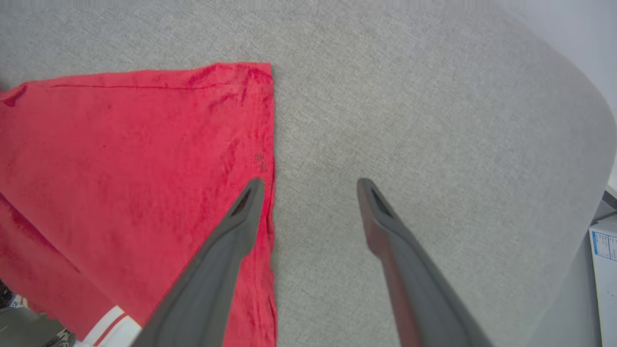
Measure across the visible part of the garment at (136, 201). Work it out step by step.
Real span ≈ 20.8 cm
Edges: (135, 72), (138, 322)
Apparent span = √((138 − 135)² + (322 − 72)²) = 250 px
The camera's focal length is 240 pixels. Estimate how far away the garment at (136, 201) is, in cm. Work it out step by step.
Distance from the camera = focal length × real span / apparent span = 240 × 20.8 / 250 = 20.0 cm
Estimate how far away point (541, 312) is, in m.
0.235
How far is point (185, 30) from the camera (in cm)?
19.6
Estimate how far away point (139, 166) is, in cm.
19.2
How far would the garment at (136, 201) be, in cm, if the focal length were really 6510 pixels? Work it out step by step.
Distance from the camera = focal length × real span / apparent span = 6510 × 20.8 / 250 = 541.6 cm
